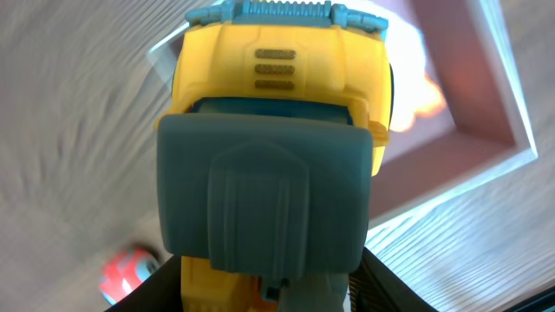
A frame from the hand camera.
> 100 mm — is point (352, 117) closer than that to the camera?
yes
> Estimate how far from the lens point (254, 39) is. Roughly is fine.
69 mm
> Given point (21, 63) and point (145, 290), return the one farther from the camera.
point (21, 63)
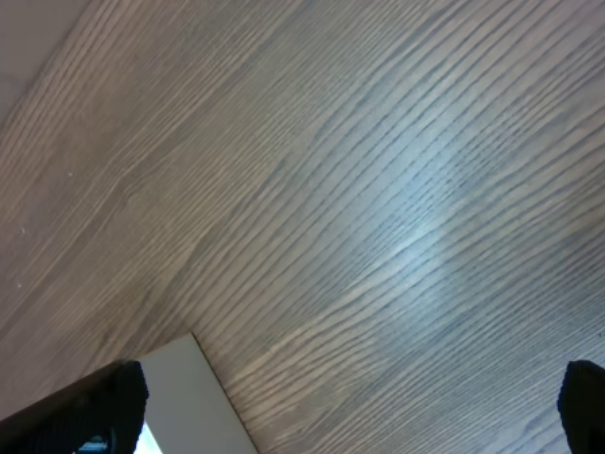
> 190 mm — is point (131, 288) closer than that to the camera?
no
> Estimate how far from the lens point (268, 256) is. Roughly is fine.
394 mm
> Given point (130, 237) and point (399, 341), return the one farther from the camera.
point (130, 237)
